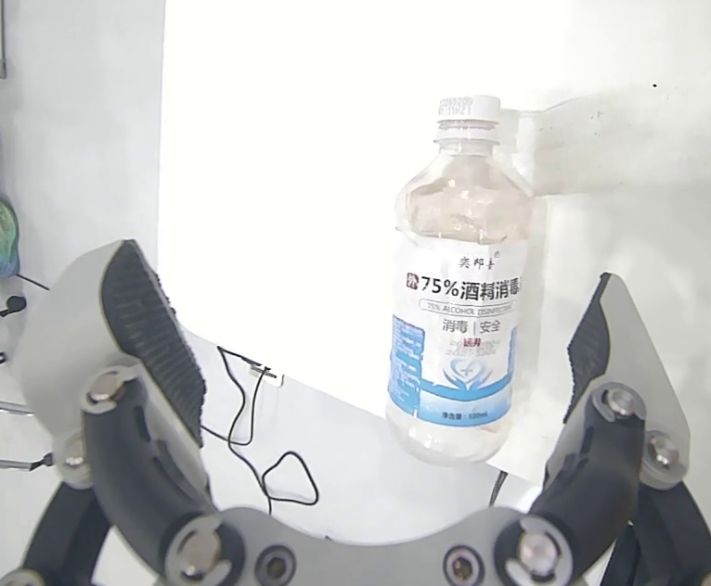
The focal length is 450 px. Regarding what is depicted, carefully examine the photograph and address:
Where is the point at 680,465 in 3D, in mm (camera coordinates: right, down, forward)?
(62, 33, 82)

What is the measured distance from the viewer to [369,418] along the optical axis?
109.2cm

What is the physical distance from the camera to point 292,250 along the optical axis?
31.0 centimetres

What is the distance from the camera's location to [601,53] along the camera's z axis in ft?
0.642

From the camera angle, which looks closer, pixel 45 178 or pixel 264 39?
pixel 264 39

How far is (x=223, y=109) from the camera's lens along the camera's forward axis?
1.000 feet

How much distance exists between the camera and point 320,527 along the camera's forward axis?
1259 millimetres

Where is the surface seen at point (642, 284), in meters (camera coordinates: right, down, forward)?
(0.144, -0.004, 0.214)

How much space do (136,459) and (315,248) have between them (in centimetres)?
23.1

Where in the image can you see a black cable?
(262, 476)

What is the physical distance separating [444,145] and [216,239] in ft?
0.668

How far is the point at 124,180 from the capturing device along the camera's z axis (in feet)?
4.085

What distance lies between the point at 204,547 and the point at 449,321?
0.510 ft

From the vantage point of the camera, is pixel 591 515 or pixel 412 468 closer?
pixel 591 515

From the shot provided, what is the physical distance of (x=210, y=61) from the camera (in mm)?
299

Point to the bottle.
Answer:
(461, 290)

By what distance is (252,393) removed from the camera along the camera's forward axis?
1.240 m

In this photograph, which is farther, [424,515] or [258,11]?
[424,515]

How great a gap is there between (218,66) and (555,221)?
0.243 metres
